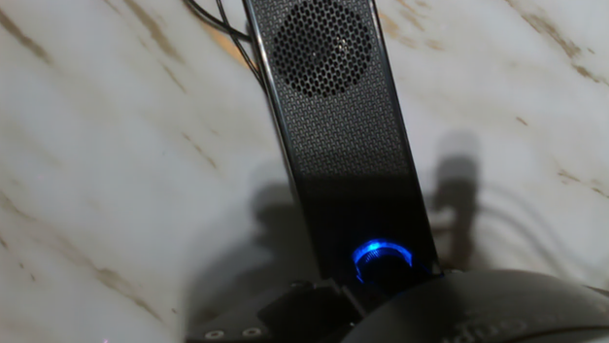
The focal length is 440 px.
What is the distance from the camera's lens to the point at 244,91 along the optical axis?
264mm

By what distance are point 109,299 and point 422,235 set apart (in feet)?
0.649

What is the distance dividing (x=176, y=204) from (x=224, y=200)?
0.098 feet

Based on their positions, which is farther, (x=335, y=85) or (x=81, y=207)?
(x=81, y=207)

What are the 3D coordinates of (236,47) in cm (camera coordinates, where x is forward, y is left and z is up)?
(26.1, 4.0, 7.3)

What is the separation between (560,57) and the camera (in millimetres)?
263

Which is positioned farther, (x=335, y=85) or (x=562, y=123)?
(x=562, y=123)

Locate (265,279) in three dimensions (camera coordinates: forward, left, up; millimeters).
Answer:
(276, 24, -68)

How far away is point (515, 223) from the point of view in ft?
0.895

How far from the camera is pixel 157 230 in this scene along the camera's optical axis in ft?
0.894

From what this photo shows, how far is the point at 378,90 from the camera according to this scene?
0.636ft

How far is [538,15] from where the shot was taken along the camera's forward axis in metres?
0.260

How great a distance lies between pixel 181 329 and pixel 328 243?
13.5 cm

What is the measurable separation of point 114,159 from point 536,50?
26.2cm

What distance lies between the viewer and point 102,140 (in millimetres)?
266

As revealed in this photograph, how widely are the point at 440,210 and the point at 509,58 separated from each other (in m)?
0.099

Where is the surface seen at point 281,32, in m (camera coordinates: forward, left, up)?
(0.198, 0.010, 0.062)

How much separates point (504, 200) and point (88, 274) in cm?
26.2

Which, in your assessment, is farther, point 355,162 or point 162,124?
point 162,124

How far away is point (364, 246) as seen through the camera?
0.204 m

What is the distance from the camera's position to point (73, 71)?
0.262m
